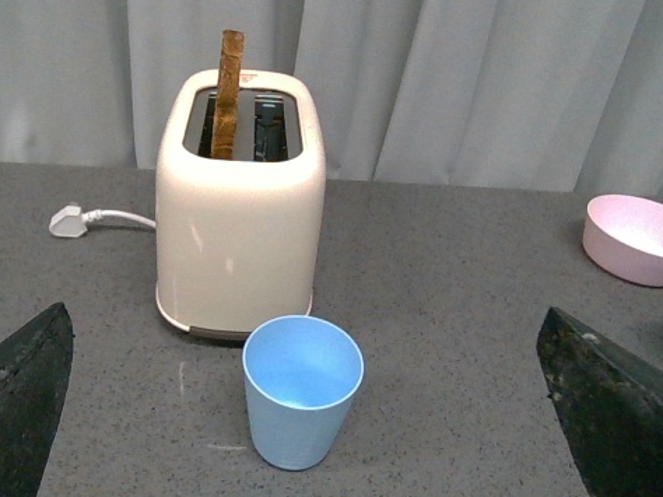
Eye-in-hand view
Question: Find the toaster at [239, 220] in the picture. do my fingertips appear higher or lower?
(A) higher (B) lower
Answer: B

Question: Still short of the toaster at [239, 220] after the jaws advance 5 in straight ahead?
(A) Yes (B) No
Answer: A

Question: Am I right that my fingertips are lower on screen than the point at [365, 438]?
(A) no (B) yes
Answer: A

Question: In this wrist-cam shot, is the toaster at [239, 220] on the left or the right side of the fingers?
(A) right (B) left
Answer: B

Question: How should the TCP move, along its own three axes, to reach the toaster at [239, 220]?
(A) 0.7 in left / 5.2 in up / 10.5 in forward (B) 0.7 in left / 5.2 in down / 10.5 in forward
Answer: B

